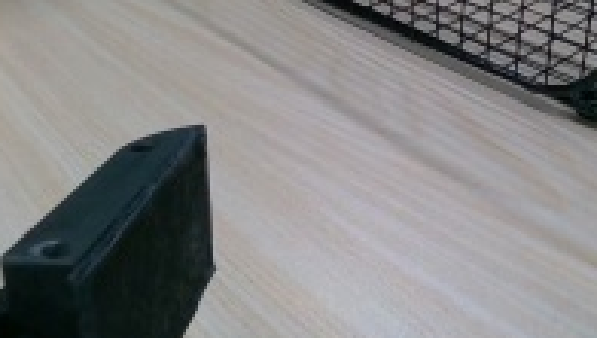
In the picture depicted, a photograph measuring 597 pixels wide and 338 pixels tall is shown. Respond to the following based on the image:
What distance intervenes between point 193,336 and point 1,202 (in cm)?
9.1

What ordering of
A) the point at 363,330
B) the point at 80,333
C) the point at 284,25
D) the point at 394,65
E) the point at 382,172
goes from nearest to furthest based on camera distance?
the point at 80,333 → the point at 363,330 → the point at 382,172 → the point at 394,65 → the point at 284,25

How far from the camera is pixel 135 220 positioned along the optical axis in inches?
2.77

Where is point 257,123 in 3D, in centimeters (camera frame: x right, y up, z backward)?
(-1.4, 1.7, -24.8)

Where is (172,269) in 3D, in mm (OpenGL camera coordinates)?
(-14, -12, -82)

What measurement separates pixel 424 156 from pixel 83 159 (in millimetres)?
118

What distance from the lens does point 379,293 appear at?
17.7 cm

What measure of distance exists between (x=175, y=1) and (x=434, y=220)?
0.673 feet

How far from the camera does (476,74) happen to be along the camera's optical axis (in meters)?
0.258

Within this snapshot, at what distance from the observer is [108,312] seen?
67mm

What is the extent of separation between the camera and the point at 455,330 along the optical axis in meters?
0.165

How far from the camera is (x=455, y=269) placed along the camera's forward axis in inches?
7.10

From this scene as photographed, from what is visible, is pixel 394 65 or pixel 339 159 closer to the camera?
pixel 339 159

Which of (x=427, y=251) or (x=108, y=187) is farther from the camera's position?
(x=427, y=251)

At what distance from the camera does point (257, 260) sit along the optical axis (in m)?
0.193

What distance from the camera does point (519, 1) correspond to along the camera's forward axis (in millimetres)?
301

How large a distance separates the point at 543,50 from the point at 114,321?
238mm

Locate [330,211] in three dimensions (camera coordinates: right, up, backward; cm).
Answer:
(1.1, -1.3, -20.5)

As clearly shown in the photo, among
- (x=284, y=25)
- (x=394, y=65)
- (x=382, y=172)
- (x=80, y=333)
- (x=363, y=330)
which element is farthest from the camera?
(x=284, y=25)

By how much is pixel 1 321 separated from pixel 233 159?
166 mm

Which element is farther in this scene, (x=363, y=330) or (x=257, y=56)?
(x=257, y=56)

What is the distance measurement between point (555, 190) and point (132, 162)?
0.508 feet

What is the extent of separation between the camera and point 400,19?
0.300 m
